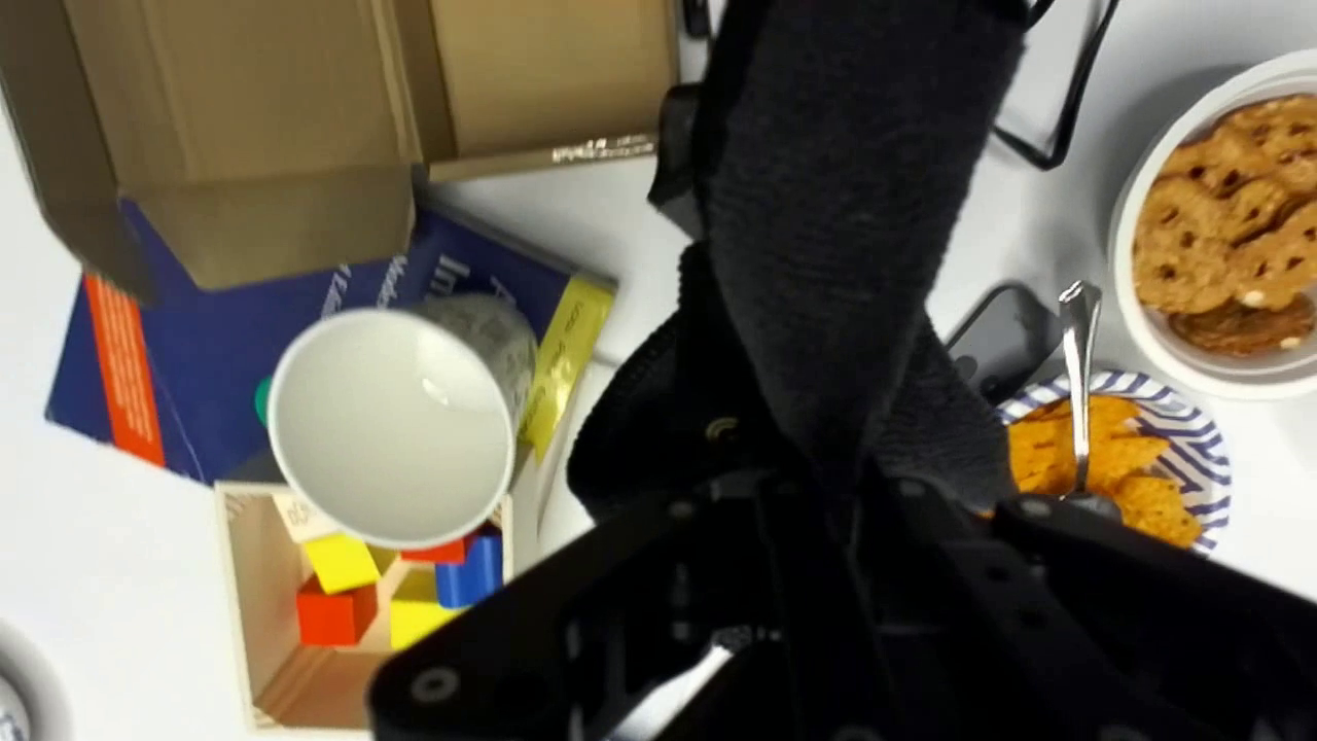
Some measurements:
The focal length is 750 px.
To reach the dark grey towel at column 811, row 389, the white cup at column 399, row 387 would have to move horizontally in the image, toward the right.
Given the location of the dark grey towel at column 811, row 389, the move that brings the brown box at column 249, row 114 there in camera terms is 18.5 cm right, 10.2 cm down and 16.0 cm back.
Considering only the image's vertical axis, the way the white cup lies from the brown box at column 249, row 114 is down.
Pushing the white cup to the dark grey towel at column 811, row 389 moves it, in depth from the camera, closer
